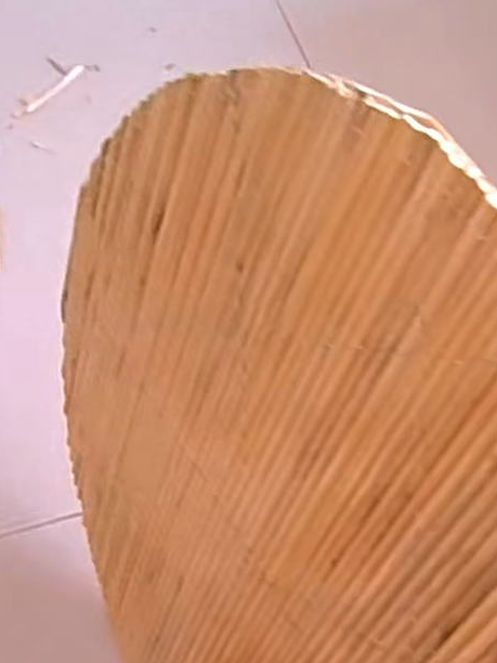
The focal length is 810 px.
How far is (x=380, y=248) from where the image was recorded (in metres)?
0.36

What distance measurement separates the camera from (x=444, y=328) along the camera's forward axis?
337 millimetres

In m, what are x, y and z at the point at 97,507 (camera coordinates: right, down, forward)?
(-0.130, 0.153, 0.706)

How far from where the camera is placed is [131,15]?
3.923ft

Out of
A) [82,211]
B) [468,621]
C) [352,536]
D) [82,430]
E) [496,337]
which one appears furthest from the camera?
[82,430]

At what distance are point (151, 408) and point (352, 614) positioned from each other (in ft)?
0.74

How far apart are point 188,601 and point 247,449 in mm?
163

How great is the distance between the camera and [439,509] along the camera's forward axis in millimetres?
354

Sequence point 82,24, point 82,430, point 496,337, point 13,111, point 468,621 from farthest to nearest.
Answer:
point 82,24
point 13,111
point 82,430
point 468,621
point 496,337

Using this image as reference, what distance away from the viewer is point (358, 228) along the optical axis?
366mm

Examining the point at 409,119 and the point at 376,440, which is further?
the point at 376,440

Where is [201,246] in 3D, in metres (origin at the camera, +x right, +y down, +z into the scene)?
(-0.027, -0.050, 0.482)

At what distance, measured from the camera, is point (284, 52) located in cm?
115.8

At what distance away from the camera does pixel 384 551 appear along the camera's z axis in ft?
1.27

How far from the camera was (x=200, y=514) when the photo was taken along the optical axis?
1.771ft

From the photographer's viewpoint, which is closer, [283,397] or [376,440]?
[376,440]

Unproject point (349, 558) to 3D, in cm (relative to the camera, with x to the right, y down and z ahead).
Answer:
(5.2, 11.8, 41.2)

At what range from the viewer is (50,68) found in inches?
44.69

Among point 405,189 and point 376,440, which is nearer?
point 405,189

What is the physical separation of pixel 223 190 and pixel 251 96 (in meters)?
0.06

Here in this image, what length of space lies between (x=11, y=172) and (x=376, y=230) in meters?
0.77

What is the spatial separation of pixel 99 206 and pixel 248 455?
0.22 meters

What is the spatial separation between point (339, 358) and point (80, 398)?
35.6 centimetres
